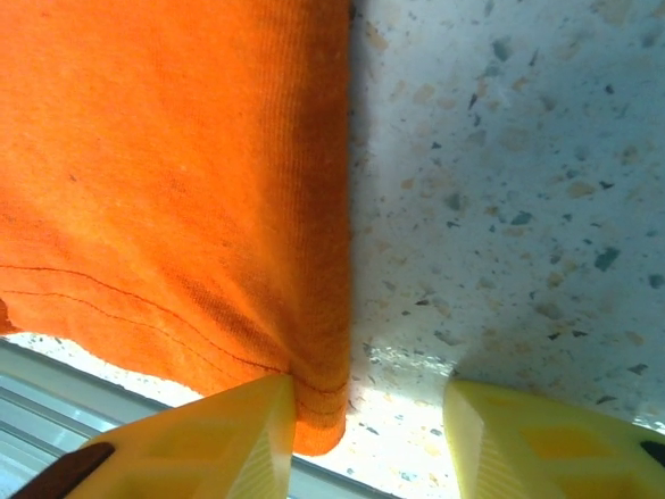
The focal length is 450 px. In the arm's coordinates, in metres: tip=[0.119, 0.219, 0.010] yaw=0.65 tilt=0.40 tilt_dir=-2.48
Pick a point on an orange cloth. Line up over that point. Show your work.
Orange cloth: at (175, 198)
Where the gripper would land: (378, 383)
Gap right in the picture ≈ -0.044 m
Gap up in the picture ≈ 0.038 m
Picture right, in the arm's axes = (cos(yaw), sin(yaw)) = (cos(0.65), sin(0.65)) = (0.796, 0.605)
Picture up, in the arm's axes = (-sin(yaw), cos(yaw)) = (-0.605, 0.796)
Move = gap right × picture right + gap up × picture up = -0.044 × (0.796, 0.605) + 0.038 × (-0.605, 0.796) = (-0.058, 0.004) m
New position = tip + move = (0.119, 0.219) + (-0.058, 0.004) = (0.061, 0.223) m
Distance to move = √((-0.058)² + 0.004²) = 0.058 m
Lined up before the move (within 0.02 m)? 0.058 ≥ 0.02, so no
